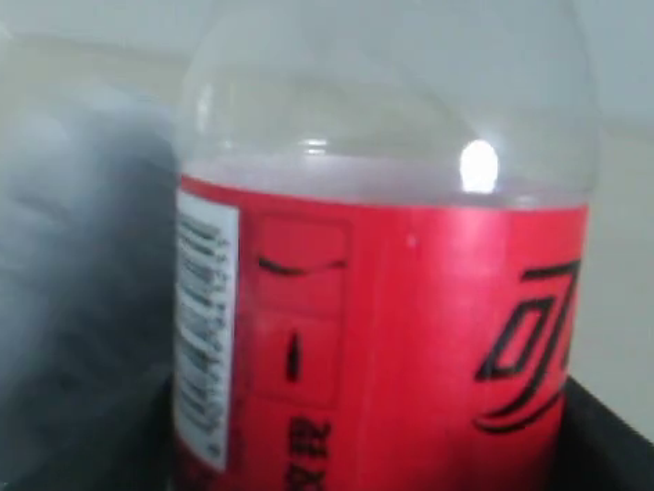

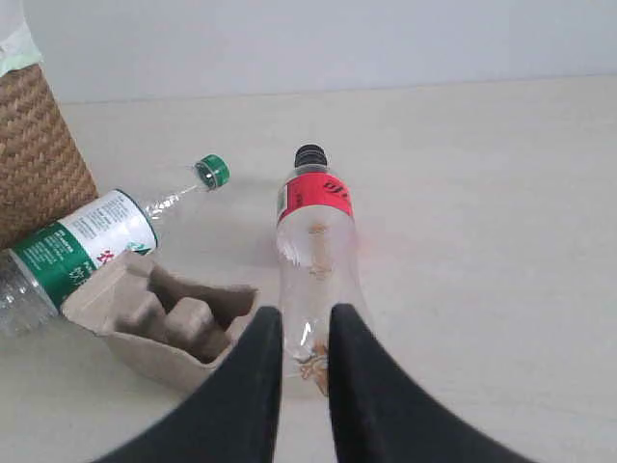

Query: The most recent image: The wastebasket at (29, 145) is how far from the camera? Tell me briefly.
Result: 0.395 m.
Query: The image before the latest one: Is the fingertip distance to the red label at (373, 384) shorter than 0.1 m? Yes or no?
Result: Yes
